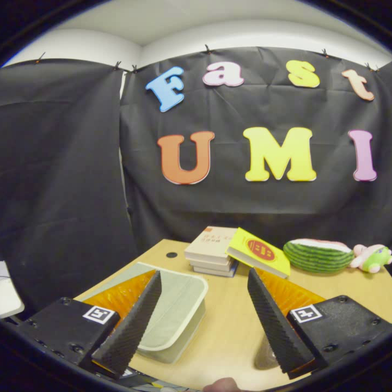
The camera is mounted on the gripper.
### How far away from the viewer does point (110, 93) sit in inches? Round it. Say it as you would aloud.
Thirty-eight inches.

### I'd like the distance from the camera to the wooden table located at (225, 326). Report lengths in inches. Round it. Say it as you would aloud.
Thirteen inches.

### How far does the camera sit from the watermelon plush located at (317, 255) in inches? Round it. Say it as you would aloud.
Twenty inches.

### Check whether the distance from the camera to point (231, 217) exceeds 20 inches.
Yes.

### What's the depth to point (150, 84) in inches? Round it. Say it as you would aloud.
Thirty-nine inches.

### Please estimate how far point (231, 217) lies from the yellow book located at (258, 253). Report lengths in inches. Round it. Say it as you would aloud.
Fourteen inches.

### Need depth of point (90, 95) from the camera. Report lengths in inches. Round it. Say it as you would aloud.
Thirty-three inches.

### Tell which is farther away: point (210, 81) or the yellow book located at (258, 253).
Point (210, 81).

